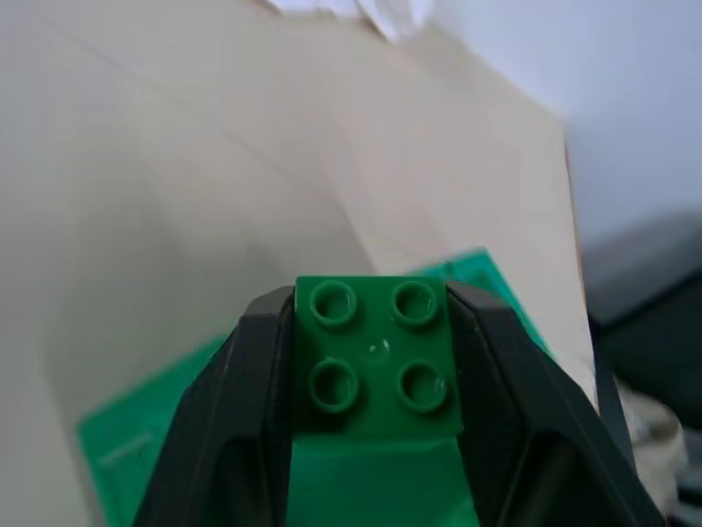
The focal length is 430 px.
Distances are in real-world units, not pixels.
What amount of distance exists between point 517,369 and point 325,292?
39 millimetres

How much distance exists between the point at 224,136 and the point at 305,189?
62 mm

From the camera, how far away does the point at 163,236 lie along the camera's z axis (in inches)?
8.79

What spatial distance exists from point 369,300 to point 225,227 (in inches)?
6.82

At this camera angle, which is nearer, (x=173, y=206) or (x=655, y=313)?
(x=173, y=206)

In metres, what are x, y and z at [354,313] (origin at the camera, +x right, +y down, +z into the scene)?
(0.002, 0.010, 0.085)

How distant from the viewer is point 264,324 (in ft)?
0.242

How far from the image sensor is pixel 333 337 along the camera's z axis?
8.4cm

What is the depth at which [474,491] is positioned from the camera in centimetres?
7.5

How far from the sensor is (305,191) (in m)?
0.286

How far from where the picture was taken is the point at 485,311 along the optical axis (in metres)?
0.076

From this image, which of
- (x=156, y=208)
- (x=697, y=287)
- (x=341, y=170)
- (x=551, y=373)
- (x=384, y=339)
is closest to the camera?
(x=551, y=373)

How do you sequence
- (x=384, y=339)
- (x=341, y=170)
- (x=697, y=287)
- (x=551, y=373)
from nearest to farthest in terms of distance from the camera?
(x=551, y=373) < (x=384, y=339) < (x=341, y=170) < (x=697, y=287)

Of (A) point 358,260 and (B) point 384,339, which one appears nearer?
(B) point 384,339

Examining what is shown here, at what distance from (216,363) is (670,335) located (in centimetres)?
100.0

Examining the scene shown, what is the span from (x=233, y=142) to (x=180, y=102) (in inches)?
1.64

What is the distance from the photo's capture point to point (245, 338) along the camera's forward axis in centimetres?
7.0

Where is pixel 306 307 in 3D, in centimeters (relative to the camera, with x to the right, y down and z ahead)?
(-0.8, 0.9, 8.6)

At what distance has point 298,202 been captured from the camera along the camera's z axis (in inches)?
10.94

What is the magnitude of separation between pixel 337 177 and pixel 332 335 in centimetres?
23.4

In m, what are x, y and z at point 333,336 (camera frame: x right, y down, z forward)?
(-0.002, 0.014, 0.084)

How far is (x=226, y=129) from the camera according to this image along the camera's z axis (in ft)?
0.929

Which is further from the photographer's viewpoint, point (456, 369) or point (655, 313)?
point (655, 313)
